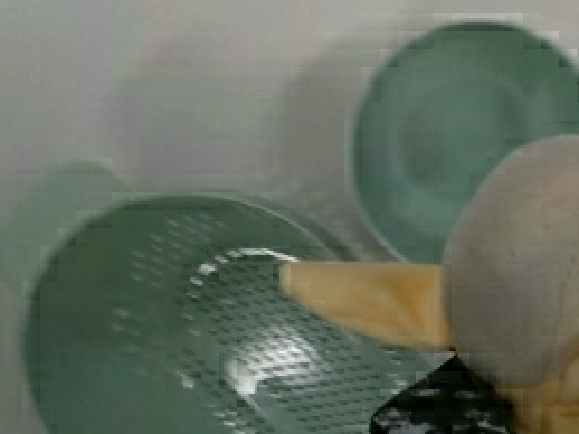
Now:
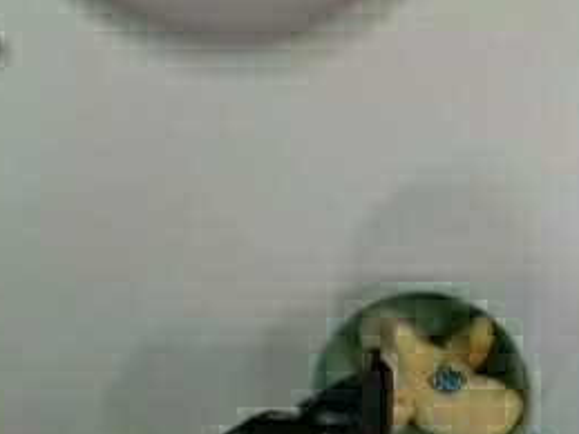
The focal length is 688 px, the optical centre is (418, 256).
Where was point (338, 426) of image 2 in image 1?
on the gripper
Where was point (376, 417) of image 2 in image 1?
on the gripper
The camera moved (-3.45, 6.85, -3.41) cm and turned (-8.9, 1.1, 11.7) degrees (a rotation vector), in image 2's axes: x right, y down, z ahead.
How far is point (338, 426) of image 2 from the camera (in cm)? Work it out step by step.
Match in image 1: it moves with the camera, so can't triangulate
Depth by eye ≈ 12.7 cm
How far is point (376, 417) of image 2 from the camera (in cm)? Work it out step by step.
Match in image 1: it moves with the camera, so can't triangulate
Depth by eye ≈ 13.1 cm
